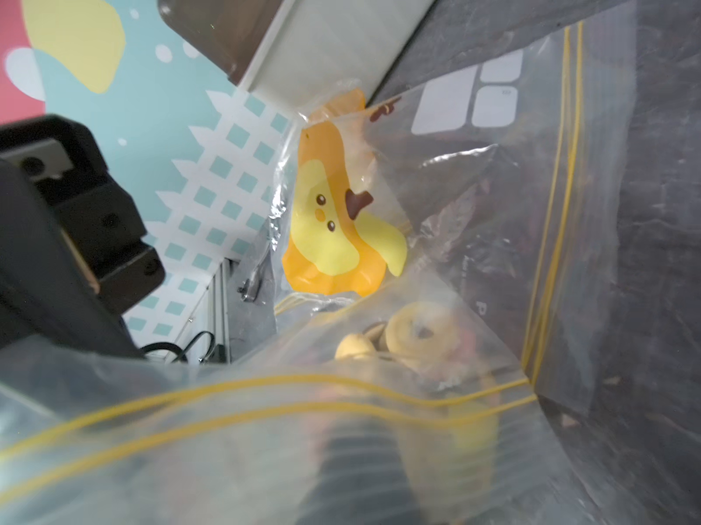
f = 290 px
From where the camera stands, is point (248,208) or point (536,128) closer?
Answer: point (536,128)
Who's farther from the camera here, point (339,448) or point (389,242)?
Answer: point (389,242)
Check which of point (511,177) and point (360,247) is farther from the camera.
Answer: point (360,247)
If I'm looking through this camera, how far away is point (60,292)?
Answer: 6.8cm
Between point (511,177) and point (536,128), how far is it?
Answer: 2.3cm
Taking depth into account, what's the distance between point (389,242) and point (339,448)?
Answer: 13.3cm
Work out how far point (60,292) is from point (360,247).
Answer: 15.6cm
